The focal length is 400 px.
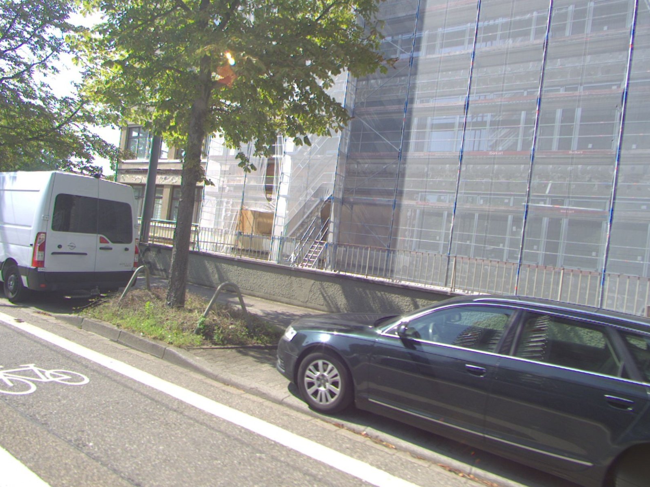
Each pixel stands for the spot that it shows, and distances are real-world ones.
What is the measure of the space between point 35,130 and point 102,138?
6.12ft

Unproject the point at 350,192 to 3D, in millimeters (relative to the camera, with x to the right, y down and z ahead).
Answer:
(1169, -2222, 18215)

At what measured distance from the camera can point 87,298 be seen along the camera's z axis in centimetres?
820

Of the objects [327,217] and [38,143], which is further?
[327,217]

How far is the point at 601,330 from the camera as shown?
10.2ft

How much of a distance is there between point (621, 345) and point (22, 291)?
9085 mm

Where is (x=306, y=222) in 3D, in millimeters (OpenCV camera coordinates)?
(-943, -1084, 21429)

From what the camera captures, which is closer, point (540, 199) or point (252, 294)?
point (252, 294)

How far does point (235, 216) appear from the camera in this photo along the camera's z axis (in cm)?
2434

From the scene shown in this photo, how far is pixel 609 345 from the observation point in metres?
3.13

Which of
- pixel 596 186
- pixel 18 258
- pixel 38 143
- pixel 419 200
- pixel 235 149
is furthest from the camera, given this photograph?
pixel 419 200

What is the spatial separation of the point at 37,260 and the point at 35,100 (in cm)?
657

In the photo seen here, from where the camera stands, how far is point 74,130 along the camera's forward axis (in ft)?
46.1

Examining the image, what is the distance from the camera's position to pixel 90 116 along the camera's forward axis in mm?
13196

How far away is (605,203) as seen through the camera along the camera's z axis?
519 inches

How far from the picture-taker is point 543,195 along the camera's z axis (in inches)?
615

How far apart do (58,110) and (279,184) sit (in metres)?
8.96

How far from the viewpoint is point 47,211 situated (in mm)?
7389

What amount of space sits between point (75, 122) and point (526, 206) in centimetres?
1578

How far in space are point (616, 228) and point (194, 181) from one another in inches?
523

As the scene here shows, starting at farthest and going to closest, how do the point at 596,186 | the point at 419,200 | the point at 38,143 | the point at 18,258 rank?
1. the point at 419,200
2. the point at 596,186
3. the point at 38,143
4. the point at 18,258

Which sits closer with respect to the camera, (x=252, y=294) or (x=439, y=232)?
(x=252, y=294)

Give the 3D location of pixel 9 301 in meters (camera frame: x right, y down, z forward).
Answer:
(-6.03, 1.07, 7.79)
